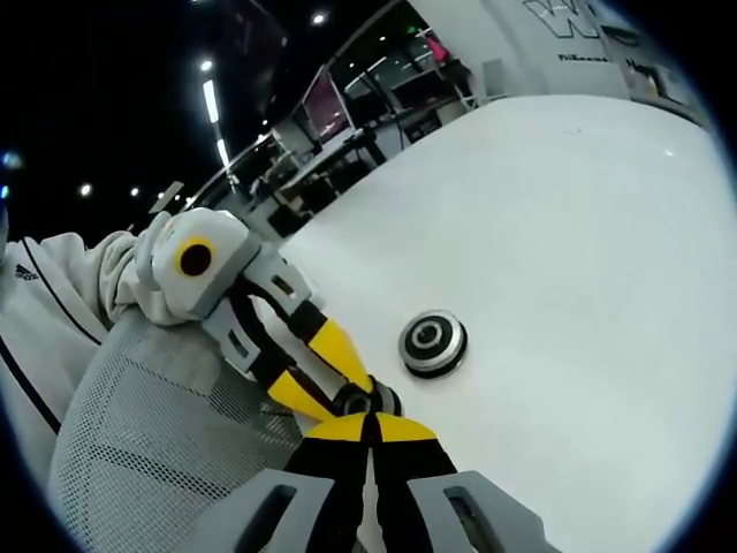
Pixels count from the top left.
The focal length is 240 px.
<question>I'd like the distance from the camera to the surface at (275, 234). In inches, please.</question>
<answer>Looks like 143.2 inches.</answer>
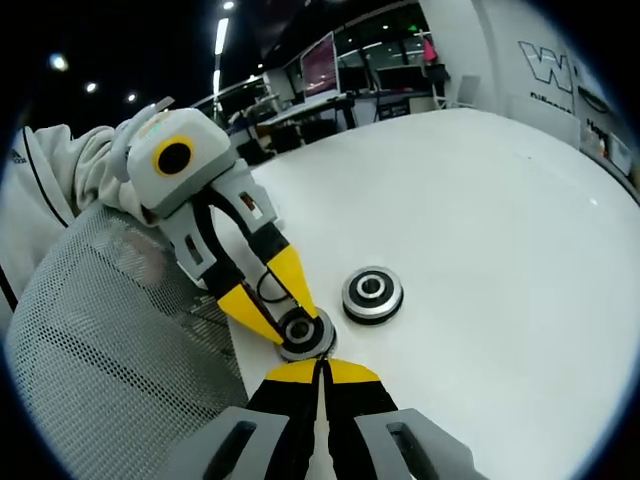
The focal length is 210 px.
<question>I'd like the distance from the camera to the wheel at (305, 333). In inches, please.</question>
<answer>Looks like 5.1 inches.</answer>
